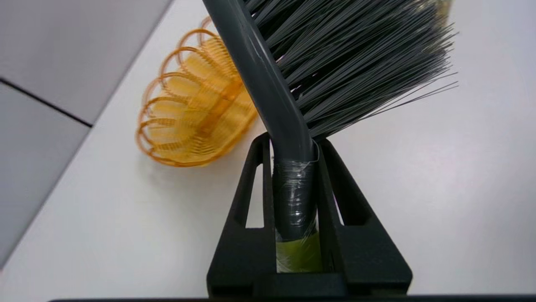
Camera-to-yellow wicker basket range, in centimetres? 30.6
